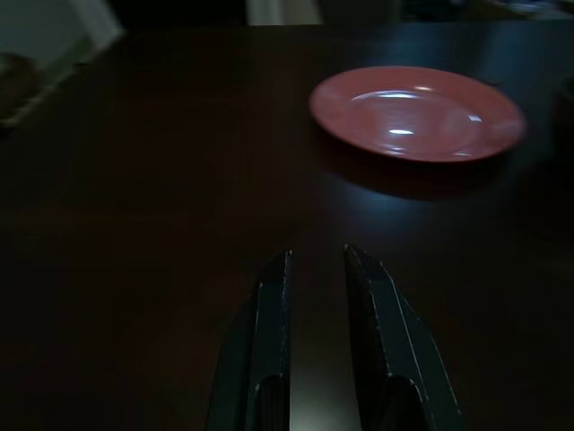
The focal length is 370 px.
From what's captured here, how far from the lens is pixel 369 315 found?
7.6cm

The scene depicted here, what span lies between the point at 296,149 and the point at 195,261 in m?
0.151

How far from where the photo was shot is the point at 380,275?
8.5 cm

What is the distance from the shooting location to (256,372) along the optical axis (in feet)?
0.211

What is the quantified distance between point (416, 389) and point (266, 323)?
0.097ft

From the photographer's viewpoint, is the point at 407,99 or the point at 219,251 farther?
the point at 407,99

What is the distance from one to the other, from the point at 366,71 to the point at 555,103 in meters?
0.201

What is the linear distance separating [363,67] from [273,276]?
0.463 m

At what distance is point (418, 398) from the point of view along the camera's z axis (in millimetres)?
61

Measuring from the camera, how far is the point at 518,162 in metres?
0.317

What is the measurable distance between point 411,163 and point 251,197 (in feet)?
0.462

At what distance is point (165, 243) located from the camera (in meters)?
0.251

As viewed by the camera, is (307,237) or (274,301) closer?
(274,301)

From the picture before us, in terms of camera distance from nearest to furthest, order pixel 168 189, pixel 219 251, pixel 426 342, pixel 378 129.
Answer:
pixel 426 342 < pixel 219 251 < pixel 168 189 < pixel 378 129

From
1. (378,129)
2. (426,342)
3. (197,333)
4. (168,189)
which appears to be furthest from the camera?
(378,129)

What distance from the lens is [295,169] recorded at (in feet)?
1.036

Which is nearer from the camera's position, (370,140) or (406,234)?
(406,234)

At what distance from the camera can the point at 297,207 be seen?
278mm

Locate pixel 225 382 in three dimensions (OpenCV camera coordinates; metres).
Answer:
(-0.011, 0.030, 0.066)

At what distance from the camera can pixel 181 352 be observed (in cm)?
18.8

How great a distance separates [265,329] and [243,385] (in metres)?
0.011

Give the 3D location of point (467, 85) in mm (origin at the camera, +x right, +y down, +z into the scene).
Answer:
(200, -143, 411)

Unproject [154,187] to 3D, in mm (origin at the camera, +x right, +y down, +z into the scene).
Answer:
(-110, -22, 302)
